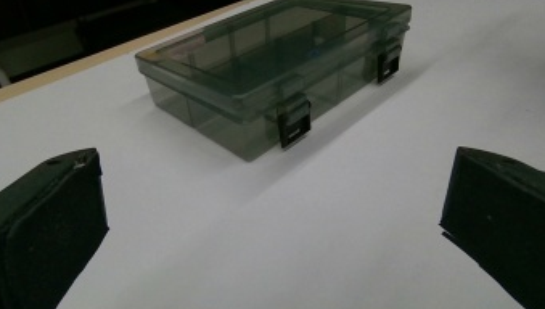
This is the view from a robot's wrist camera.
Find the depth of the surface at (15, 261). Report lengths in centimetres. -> 5.7
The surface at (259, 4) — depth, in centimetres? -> 52.1
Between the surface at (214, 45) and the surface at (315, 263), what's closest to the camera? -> surface at (315, 263)
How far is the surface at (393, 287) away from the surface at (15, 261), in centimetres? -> 14.6
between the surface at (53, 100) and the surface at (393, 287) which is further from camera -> surface at (53, 100)
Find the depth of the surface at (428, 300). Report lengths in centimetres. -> 15.2
